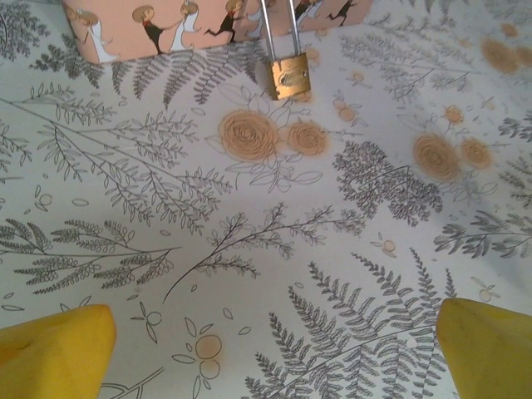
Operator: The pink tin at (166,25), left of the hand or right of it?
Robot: left
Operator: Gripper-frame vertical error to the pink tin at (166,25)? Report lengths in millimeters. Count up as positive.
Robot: 83
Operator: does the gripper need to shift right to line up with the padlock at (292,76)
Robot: Yes.
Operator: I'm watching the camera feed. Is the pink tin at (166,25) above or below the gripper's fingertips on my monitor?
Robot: Above.
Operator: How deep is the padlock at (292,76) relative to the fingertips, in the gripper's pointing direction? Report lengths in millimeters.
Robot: 167
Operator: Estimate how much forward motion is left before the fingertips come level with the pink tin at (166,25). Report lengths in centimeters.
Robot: 16.1
